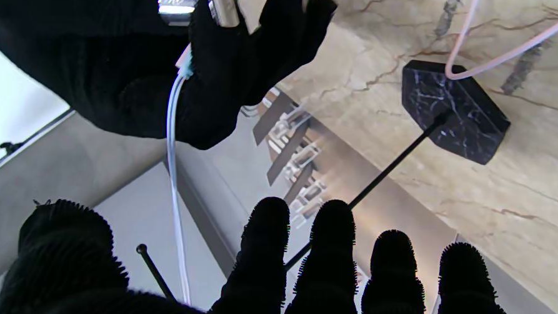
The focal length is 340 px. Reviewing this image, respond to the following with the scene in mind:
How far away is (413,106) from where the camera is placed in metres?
0.278

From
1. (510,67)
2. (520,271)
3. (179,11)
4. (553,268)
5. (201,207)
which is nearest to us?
(179,11)

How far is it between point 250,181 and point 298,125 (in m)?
0.156

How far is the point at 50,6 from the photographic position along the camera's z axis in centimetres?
12.7

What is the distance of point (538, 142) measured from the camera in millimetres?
205

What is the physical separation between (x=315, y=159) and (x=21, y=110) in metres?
1.435

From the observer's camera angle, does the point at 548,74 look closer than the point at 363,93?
Yes

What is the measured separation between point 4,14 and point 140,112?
5.5 cm

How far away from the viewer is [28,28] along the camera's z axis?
5.27 inches

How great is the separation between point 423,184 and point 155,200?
553 millimetres

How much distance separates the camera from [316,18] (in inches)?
6.32

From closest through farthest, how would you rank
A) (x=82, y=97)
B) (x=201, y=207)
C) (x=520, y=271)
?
1. (x=82, y=97)
2. (x=520, y=271)
3. (x=201, y=207)

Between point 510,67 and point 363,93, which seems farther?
point 363,93

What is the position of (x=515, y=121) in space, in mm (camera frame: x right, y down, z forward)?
(158, -23, 210)

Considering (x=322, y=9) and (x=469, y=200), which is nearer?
(x=322, y=9)

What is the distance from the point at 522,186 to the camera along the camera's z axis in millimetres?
254

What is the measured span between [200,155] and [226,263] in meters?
0.274

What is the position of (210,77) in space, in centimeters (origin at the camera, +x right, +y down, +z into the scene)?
(-2.4, -2.8, 12.4)

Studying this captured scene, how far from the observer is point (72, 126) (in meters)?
0.952

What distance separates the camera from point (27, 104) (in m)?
1.519

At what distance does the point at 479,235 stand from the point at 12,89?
1714 millimetres

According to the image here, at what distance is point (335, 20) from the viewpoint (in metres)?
0.326

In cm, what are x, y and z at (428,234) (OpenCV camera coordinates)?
(21.6, 11.1, 47.5)
